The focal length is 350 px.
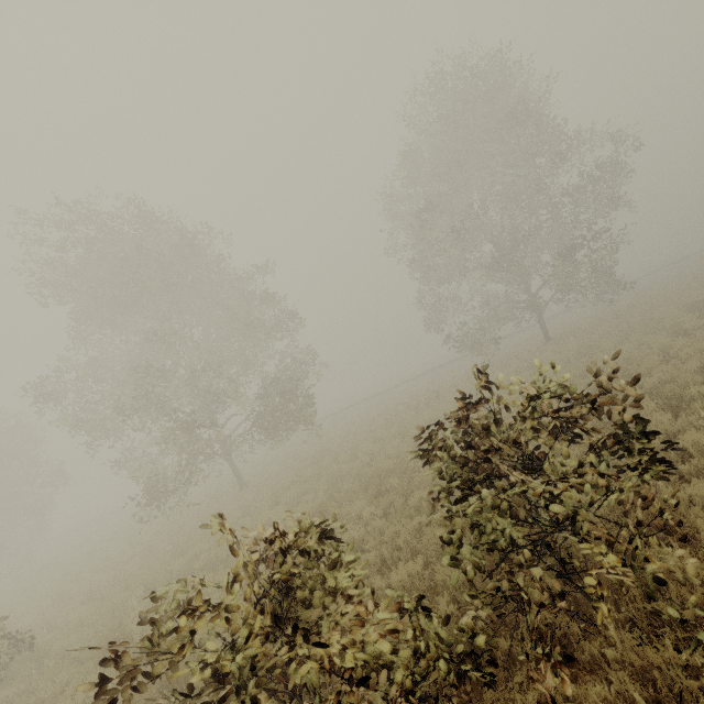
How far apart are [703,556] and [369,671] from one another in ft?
13.7

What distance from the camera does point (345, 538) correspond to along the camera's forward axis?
314 inches

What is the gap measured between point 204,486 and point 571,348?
27.5m

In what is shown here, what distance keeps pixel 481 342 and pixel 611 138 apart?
14.0 meters

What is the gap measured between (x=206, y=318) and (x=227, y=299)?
6.21ft

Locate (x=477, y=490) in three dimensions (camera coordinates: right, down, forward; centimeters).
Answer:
(145, 158, 404)

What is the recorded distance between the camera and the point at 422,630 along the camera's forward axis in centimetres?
325

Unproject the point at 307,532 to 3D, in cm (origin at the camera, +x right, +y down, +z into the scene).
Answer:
(-42, 169, 328)

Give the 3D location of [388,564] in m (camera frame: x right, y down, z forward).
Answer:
(0.76, 4.41, 7.29)

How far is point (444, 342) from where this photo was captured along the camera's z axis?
2539 centimetres

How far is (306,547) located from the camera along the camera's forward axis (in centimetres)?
322

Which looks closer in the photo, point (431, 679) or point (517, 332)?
point (431, 679)

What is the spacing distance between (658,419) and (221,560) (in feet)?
40.8

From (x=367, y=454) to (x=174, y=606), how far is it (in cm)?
1218

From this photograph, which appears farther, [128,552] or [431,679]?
[128,552]

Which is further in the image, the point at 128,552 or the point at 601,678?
the point at 128,552

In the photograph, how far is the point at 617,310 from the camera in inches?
938

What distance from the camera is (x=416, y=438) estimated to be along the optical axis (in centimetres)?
434

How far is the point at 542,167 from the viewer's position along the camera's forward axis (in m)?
19.8

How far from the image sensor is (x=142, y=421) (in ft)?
55.8

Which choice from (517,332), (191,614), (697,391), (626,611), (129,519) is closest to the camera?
(191,614)

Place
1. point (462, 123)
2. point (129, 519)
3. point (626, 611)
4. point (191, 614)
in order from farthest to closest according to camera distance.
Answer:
point (129, 519) > point (462, 123) > point (626, 611) > point (191, 614)

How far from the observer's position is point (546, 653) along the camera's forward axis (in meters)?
3.59
